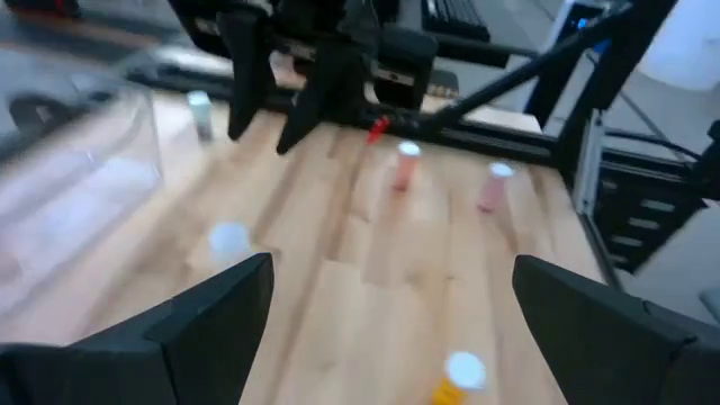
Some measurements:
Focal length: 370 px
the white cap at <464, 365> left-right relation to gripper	right
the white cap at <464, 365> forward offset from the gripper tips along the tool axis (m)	0.104
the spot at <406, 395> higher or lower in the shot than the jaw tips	lower
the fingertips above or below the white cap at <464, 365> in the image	above
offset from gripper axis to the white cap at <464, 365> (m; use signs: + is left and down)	(-0.060, 0.136)
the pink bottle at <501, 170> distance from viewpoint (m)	0.454
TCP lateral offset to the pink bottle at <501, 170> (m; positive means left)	-0.161
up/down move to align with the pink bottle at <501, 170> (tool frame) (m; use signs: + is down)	0.058
